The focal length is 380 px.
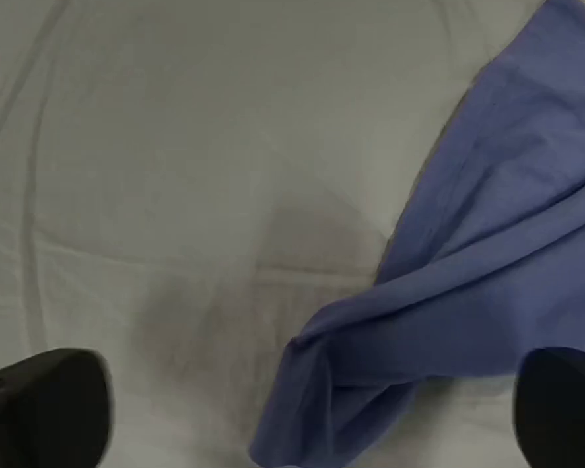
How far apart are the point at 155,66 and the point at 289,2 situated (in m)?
0.139

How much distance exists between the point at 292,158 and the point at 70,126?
17.5 cm

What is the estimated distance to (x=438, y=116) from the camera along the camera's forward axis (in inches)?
8.93

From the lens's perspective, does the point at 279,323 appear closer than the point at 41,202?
Yes

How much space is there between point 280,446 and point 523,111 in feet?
0.823

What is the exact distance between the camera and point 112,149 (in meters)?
0.232

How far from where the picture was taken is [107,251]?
7.86 inches

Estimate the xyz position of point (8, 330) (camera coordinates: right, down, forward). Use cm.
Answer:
(-16.6, 6.4, 17.9)

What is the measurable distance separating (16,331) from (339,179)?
21.1 centimetres

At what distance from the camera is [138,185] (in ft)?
0.714

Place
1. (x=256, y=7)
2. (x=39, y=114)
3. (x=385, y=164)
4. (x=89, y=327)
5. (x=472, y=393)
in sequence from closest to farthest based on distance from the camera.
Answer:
(x=472, y=393) → (x=89, y=327) → (x=385, y=164) → (x=39, y=114) → (x=256, y=7)

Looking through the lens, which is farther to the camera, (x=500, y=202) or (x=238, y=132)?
(x=238, y=132)

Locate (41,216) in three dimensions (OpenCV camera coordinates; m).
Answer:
(-0.165, -0.006, 0.213)

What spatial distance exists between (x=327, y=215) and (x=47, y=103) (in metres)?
0.253

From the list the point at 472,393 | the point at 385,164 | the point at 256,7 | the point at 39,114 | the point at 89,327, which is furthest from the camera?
the point at 256,7

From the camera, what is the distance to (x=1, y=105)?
265mm

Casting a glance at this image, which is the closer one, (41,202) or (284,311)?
(284,311)

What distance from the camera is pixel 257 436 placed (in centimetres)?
14.8

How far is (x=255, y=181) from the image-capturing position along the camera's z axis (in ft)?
0.700

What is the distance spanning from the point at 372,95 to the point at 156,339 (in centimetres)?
20.1

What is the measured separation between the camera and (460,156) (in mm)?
207

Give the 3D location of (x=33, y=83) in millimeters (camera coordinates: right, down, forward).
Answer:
(-243, -127, 274)

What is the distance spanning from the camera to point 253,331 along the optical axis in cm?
17.7
